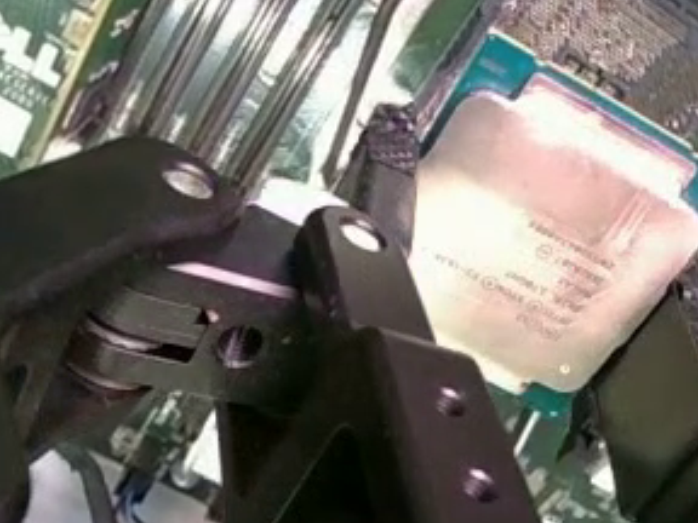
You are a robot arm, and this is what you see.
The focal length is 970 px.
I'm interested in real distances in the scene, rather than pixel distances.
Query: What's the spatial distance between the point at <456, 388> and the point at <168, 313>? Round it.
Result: 3cm
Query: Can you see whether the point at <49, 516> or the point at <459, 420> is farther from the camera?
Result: the point at <49, 516>
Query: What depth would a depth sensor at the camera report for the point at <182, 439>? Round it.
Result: 25cm
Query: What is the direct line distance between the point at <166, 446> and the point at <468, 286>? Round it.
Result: 13cm
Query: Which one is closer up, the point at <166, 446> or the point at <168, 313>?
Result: the point at <168, 313>
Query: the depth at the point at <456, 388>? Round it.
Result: 9cm
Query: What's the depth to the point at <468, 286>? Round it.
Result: 15cm
